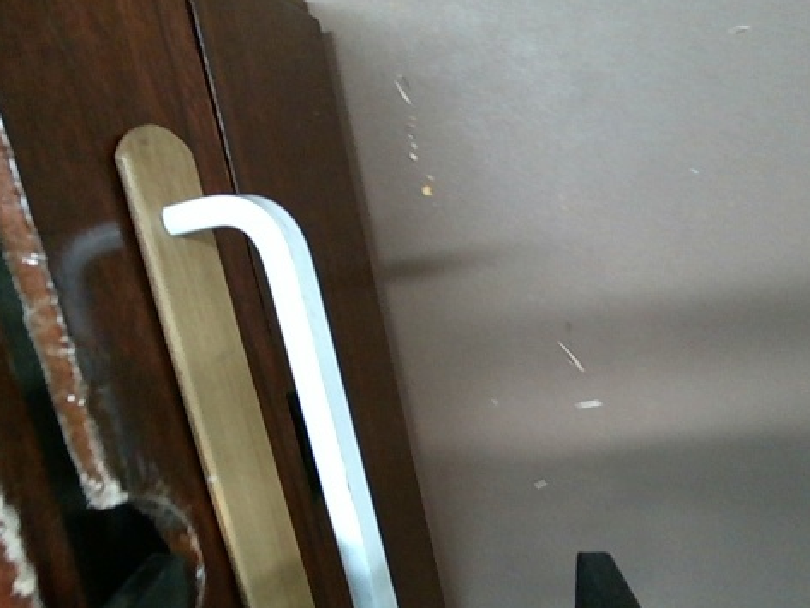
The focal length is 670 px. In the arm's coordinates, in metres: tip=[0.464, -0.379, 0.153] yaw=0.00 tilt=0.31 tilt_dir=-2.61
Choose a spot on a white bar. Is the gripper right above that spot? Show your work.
White bar: at (324, 449)
Where the gripper would land: (492, 370)
Gap right in the picture ≈ -0.016 m
Gap up in the picture ≈ 0.028 m (as if seen from straight overhead; perspective puts the point's pixel below the landing spot)
Picture right, in the arm's axes = (cos(yaw), sin(yaw)) = (cos(0.00), sin(0.00)) = (1.000, 0.000)
Picture up, in the arm's axes = (-sin(yaw), cos(yaw)) = (0.000, 1.000)
Move = gap right × picture right + gap up × picture up = -0.016 × (1.000, 0.000) + 0.028 × (0.000, 1.000) = (-0.016, 0.028) m
Target = tip + move = (0.464, -0.379) + (-0.016, 0.028) = (0.448, -0.351) m
Length of the move = √((-0.016)² + 0.028²) = 0.032 m
Lined up (within 0.02 m)? 0.032 ≥ 0.02, so no
